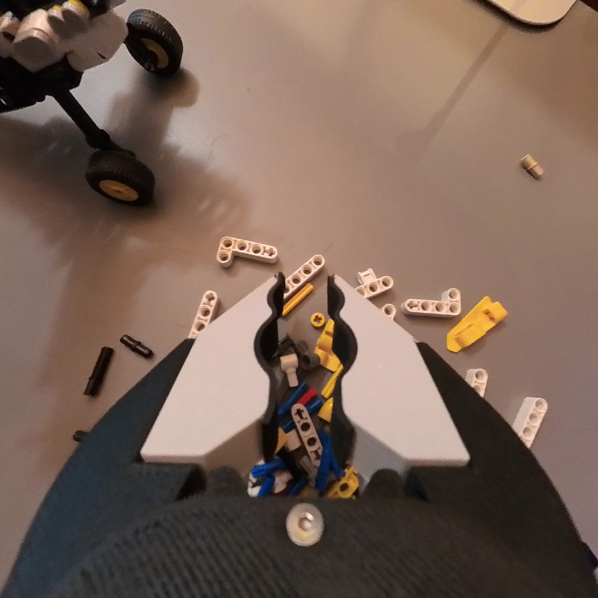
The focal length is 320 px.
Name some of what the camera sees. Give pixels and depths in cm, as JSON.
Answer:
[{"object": "L-beam", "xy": [432, 306], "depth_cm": 17.1}, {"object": "table", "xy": [379, 132], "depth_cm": 20.6}, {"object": "yellow bush", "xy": [317, 319], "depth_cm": 17.4}, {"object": "yellow panel", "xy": [475, 324], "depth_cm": 17.1}, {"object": "yellow axle", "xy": [297, 297], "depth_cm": 17.1}, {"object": "white beam", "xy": [306, 271], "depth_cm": 17.9}]

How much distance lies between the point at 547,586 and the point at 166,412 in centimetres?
7.2

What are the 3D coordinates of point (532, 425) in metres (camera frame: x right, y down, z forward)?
(0.121, 0.066, 0.158)

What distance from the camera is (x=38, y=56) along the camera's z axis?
0.397 feet

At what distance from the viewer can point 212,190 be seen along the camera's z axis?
19.0 centimetres

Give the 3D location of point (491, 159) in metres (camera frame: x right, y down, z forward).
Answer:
(0.126, -0.090, 0.205)

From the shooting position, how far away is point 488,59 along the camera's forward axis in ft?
0.739

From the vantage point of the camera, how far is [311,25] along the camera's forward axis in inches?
8.80

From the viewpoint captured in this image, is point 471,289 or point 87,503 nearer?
point 87,503

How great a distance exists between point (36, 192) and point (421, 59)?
0.847 ft

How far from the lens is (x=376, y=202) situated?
19.4cm

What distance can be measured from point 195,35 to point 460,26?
18.7 cm

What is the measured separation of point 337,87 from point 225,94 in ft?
0.241

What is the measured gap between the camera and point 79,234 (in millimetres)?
179

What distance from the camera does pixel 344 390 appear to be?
0.077 meters

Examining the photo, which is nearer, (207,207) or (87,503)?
(87,503)

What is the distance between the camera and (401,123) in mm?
208

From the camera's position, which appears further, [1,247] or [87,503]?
[1,247]
